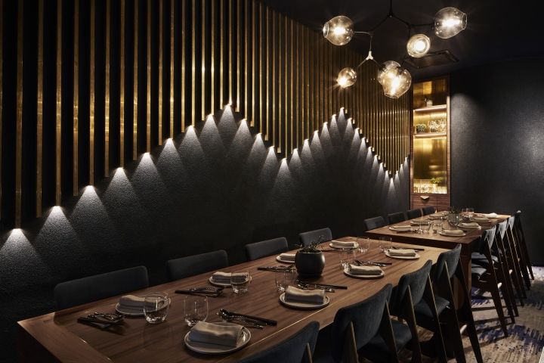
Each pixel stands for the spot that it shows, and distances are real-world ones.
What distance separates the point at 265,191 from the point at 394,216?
195cm

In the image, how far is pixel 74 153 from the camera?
109 inches

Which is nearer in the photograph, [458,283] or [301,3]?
[458,283]

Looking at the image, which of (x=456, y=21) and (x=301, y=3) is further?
(x=301, y=3)

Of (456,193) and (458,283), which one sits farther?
(456,193)

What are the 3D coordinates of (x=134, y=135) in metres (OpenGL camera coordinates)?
(-1.17, 0.39, -3.16)

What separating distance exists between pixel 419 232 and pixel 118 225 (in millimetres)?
3011

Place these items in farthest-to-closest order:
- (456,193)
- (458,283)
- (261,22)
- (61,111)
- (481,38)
(456,193), (481,38), (261,22), (458,283), (61,111)

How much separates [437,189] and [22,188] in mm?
7289

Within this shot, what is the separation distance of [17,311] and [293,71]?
387 cm

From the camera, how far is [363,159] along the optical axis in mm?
6395

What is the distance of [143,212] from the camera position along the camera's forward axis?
3.29 meters

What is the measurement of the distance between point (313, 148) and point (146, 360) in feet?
14.0

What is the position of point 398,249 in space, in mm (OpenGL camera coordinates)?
(1015, -542, -2980)

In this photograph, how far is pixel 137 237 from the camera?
10.6ft

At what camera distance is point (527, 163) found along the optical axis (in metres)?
6.45

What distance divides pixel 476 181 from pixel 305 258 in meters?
5.95

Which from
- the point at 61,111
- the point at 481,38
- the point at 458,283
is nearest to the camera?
the point at 61,111

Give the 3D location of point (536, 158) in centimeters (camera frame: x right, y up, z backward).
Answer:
(454, 39, -637)

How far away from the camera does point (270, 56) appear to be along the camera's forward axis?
179 inches

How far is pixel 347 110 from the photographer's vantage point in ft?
19.5

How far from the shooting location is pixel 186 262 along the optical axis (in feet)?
8.37

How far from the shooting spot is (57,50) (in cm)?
269
